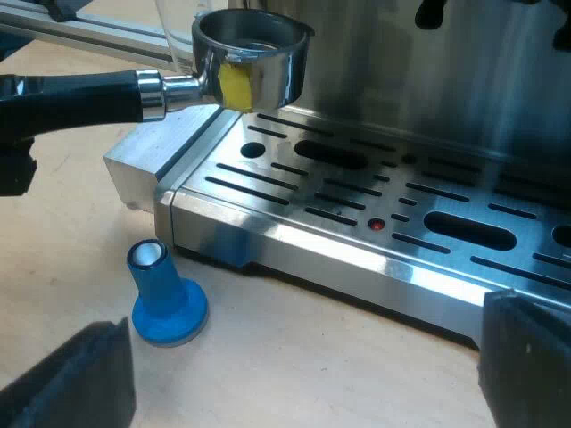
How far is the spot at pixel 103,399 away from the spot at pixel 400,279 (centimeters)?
Close to 25.4 centimeters.
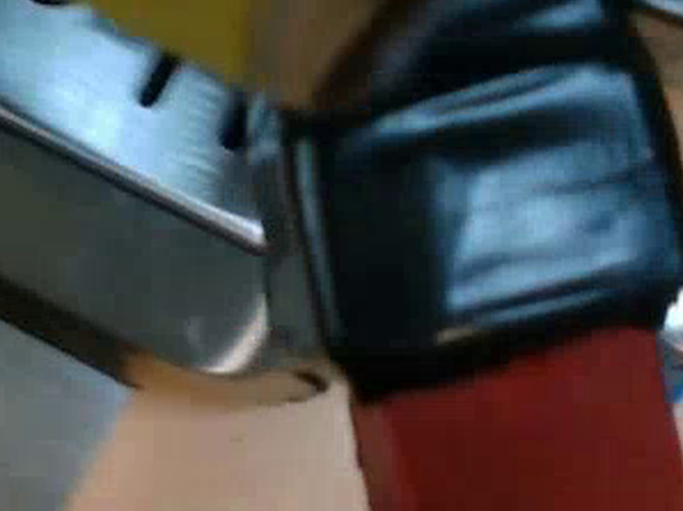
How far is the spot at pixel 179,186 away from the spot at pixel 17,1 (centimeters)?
Close to 4.0 centimeters.
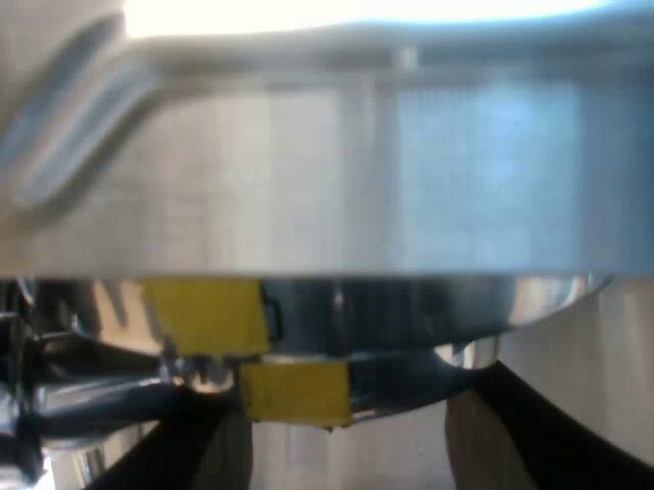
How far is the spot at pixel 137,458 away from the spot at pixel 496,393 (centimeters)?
Close to 5.2 centimeters.
